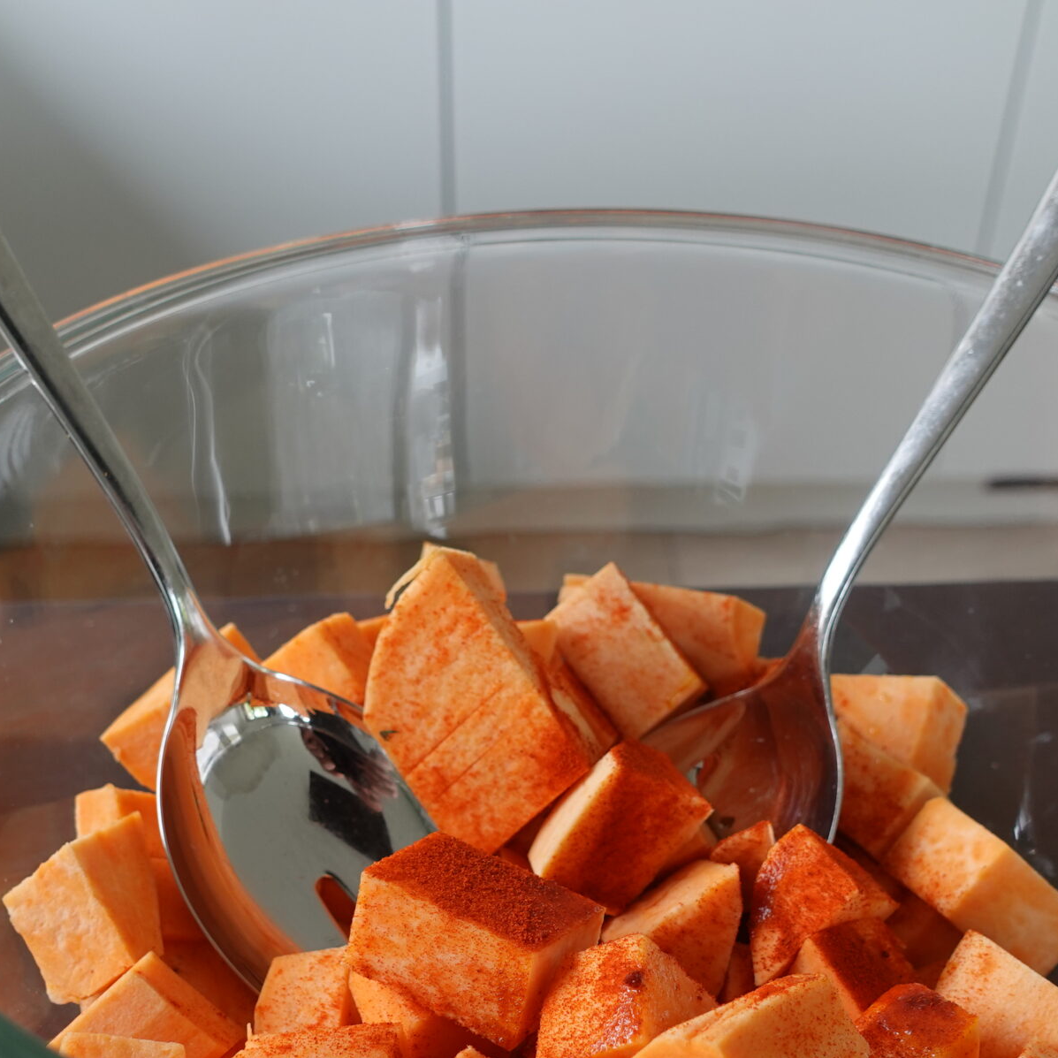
Input: Depth reading at pixel x=81, y=526? Give it in inches.
Output: Approx. 13.0 in
Input: what depth is the paprika-dusted cube near x=467, y=935 at
Give it in inches.
Output: Approx. 10.5 in
Input: In the actual world, the paprika-dusted cube near x=467, y=935 is how far from pixel x=1000, y=596? Give it in inches.
Output: Approx. 5.6 in
